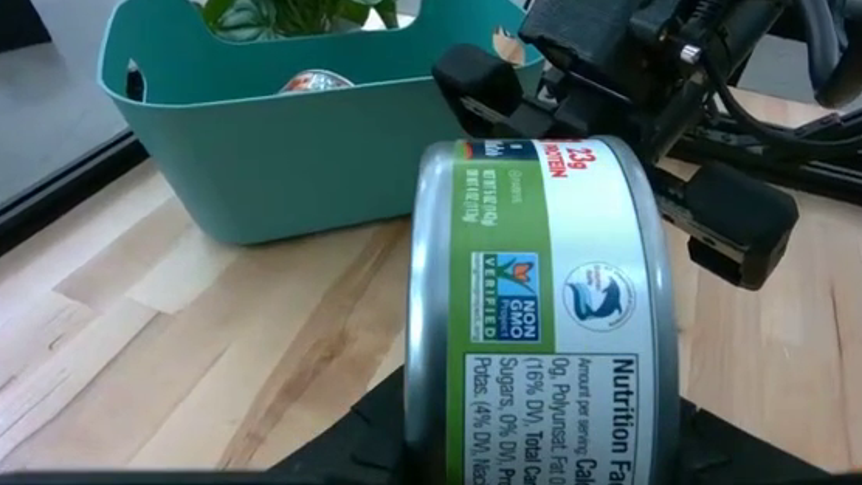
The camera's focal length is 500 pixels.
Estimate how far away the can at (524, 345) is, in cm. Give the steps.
Real size ≈ 3.4 cm
Edges: (407, 347), (677, 343)
Size in pixels = √((677 − 407)² + (347 − 343)²) = 270 px
Depth = focal length × real size ÷ size in pixels = 500 × 3.4 ÷ 270 = 6.3 cm
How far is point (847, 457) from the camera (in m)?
0.274
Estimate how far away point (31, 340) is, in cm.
29.3
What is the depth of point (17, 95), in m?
2.073
